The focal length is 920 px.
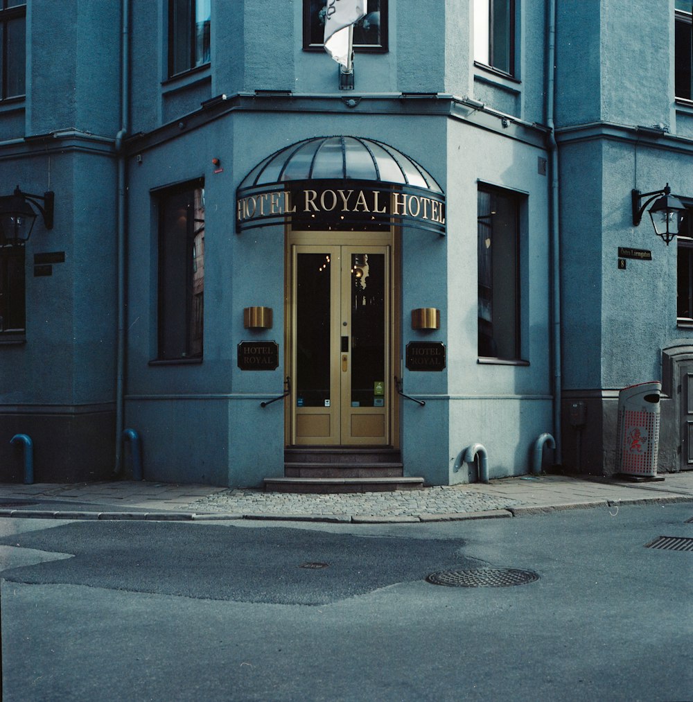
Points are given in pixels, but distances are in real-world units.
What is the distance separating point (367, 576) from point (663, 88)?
36.3 ft

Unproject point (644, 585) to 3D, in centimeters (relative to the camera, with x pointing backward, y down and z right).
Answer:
(-635, 162, 205)

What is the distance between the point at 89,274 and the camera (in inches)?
549

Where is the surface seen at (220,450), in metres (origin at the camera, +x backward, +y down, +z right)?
(-12.32, 1.33, -1.68)

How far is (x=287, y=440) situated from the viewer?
1268cm

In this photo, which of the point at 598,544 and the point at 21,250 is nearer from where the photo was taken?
the point at 598,544

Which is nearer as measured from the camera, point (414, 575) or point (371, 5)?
point (414, 575)

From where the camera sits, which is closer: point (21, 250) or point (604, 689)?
point (604, 689)

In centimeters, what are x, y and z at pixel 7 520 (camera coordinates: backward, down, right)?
(-1010, 185, -371)

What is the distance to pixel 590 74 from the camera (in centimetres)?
1420

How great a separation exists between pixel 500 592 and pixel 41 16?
1194cm

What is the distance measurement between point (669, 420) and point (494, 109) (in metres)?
5.54

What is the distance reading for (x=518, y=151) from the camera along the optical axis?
14.0 metres

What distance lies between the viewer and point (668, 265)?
14.8 metres

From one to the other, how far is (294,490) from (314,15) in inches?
256

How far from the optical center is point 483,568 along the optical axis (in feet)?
23.3

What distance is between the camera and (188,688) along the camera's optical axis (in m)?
4.28

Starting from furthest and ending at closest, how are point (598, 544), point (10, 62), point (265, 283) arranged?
point (10, 62), point (265, 283), point (598, 544)

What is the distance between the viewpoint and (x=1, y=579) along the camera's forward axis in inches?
271

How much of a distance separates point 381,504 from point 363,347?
2853 millimetres

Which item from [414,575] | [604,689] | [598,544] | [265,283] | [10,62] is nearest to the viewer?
[604,689]

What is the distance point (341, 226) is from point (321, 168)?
1.40 metres

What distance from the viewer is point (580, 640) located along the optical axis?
497 cm
